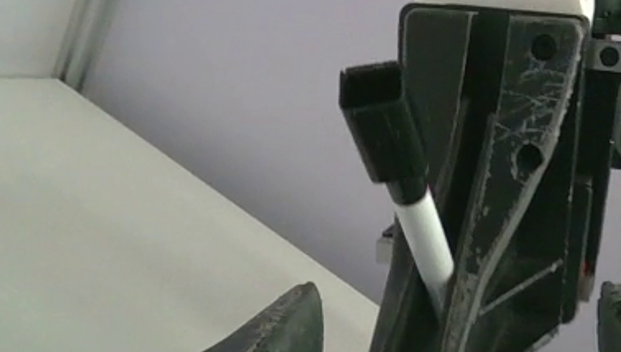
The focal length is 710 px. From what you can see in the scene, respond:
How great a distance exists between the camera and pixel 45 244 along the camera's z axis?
1.991 feet

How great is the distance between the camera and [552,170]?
20.7 cm

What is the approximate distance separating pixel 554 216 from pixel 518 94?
4.0 centimetres

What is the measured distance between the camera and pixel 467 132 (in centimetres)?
21.2

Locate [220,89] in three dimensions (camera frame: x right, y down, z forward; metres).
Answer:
(-0.095, -0.097, 0.851)

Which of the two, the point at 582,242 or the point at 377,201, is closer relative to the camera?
the point at 582,242

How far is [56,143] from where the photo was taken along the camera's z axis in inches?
29.97

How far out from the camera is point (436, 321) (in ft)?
0.637

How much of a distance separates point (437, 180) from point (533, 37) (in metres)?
0.050

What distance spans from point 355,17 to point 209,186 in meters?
0.244

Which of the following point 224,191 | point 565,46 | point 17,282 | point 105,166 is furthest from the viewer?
point 224,191

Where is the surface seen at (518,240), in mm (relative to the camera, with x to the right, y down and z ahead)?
(64, 20, 209)

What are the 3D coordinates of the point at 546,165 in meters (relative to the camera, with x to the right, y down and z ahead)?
(0.066, -0.003, 0.191)

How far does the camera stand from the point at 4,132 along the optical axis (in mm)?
740

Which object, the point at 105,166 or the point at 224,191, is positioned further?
the point at 224,191

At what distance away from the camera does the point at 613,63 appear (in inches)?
8.11

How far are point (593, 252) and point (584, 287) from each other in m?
0.012

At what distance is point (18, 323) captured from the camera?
0.515m

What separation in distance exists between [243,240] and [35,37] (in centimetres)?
35.4

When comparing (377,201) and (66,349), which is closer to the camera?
(66,349)

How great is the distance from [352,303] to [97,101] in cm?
43.7

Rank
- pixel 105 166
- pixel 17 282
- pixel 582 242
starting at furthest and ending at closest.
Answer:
1. pixel 105 166
2. pixel 17 282
3. pixel 582 242

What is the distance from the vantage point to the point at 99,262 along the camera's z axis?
61.3cm
